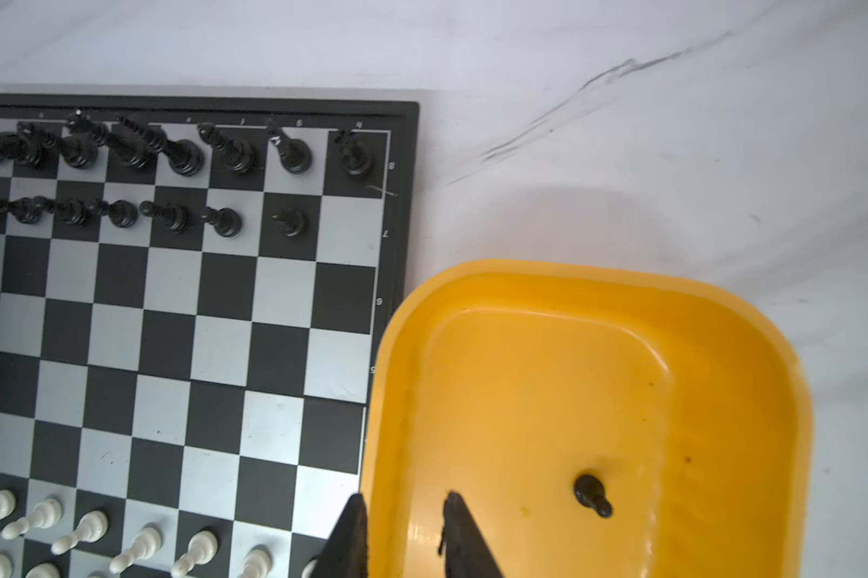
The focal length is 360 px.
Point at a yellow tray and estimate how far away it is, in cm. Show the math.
Position in the image: (569, 270)
Edges: (365, 454), (808, 454)
Apparent size = 808 − 365 = 443 px
True size ≈ 16.4 cm
Depth = focal length × true size ÷ apparent size = 360 × 16.4 ÷ 443 = 13.3 cm
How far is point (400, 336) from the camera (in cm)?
15.7
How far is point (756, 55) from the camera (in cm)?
19.5
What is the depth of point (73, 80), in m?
0.26
